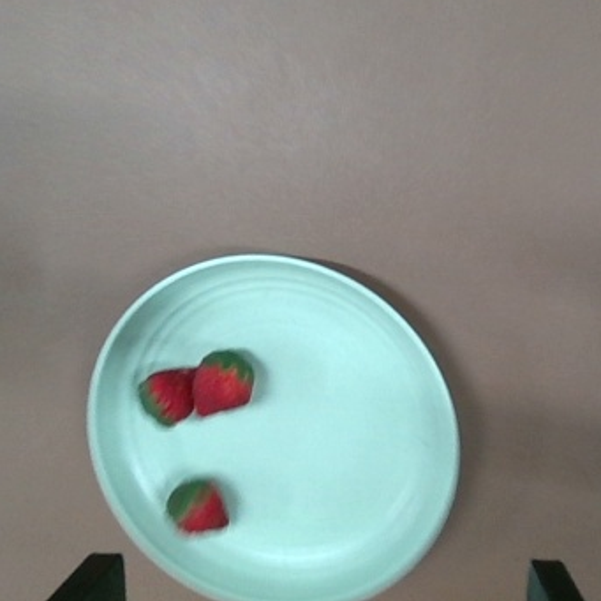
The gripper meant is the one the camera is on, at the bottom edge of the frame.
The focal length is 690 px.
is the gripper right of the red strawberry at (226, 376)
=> yes
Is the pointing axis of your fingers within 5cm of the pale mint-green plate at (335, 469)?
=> yes
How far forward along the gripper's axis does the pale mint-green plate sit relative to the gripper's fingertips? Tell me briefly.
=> Still 20.7cm.
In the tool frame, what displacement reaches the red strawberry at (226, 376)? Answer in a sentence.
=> It's 6.3cm left, 2.8cm up and 18.6cm forward.
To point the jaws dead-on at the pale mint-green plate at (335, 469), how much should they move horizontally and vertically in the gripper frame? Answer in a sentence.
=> Move the gripper 0.9cm left and 2.6cm down.
